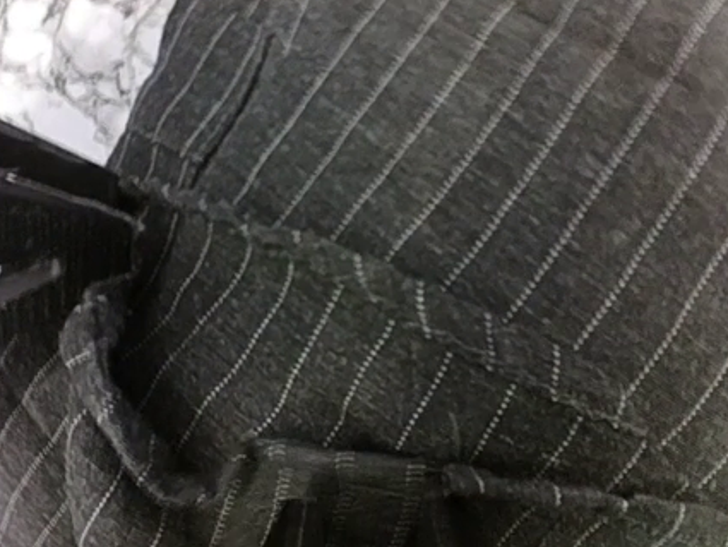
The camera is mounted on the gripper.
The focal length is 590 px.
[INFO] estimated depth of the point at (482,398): 9 centimetres
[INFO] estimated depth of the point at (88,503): 10 centimetres
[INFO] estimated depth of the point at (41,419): 12 centimetres
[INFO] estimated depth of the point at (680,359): 8 centimetres
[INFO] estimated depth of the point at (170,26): 14 centimetres
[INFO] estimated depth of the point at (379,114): 11 centimetres
